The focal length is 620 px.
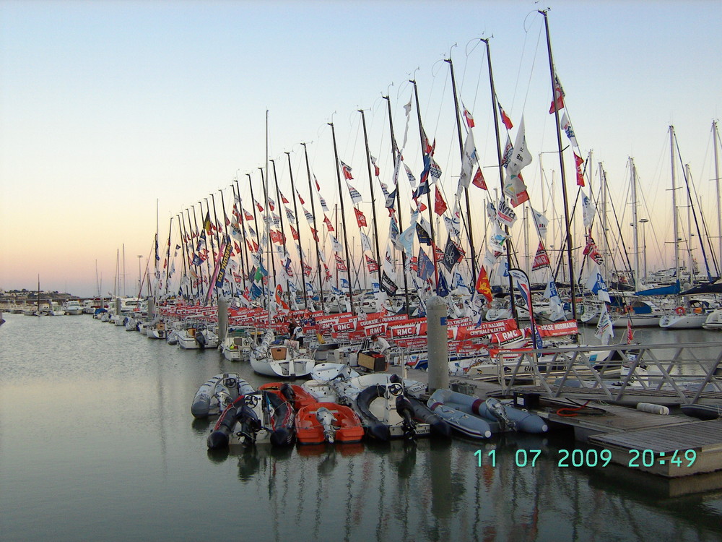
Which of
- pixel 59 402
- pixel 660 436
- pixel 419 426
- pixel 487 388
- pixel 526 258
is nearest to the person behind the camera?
pixel 660 436

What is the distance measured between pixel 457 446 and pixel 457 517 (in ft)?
20.1

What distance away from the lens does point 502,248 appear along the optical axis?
29.3 m

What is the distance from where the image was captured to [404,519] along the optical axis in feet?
46.3

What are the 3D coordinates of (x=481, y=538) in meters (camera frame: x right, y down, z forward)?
(2.50, 5.52, 12.88)

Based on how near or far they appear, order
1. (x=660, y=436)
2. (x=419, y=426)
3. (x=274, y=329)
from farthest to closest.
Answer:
(x=274, y=329) > (x=419, y=426) > (x=660, y=436)

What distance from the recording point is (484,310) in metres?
31.3

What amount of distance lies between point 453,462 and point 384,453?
2.29 metres

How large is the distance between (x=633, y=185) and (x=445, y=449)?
2293 inches

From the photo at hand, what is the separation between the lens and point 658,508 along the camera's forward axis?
46.5 ft

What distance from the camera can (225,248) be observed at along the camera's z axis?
5369 centimetres

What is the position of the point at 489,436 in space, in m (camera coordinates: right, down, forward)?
(4.14, 5.36, 20.12)

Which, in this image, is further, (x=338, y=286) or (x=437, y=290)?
(x=338, y=286)

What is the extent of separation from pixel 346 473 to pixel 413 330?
18.4m

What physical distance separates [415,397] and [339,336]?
1719 cm

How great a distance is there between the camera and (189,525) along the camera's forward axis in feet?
46.5

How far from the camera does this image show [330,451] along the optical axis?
786 inches

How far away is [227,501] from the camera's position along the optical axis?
622 inches

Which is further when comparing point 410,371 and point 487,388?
point 410,371

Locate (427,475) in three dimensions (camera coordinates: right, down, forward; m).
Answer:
(1.85, 5.73, 17.44)

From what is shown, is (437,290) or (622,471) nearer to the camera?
(622,471)

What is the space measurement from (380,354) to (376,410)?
11.0m

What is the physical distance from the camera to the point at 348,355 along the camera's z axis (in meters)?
37.5
